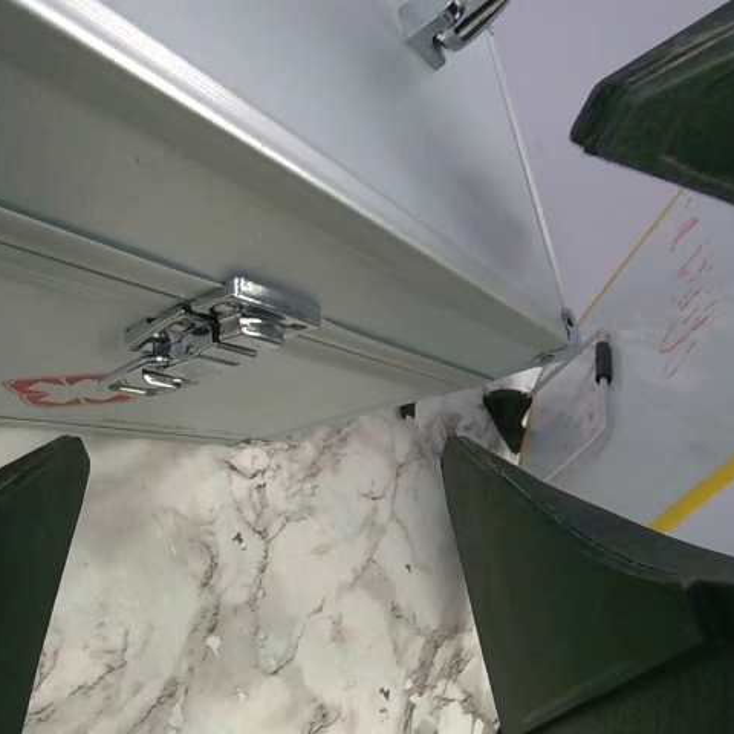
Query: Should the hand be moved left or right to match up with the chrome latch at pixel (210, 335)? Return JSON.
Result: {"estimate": "left"}
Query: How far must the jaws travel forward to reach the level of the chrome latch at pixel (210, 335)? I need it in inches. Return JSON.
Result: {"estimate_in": 0.4}
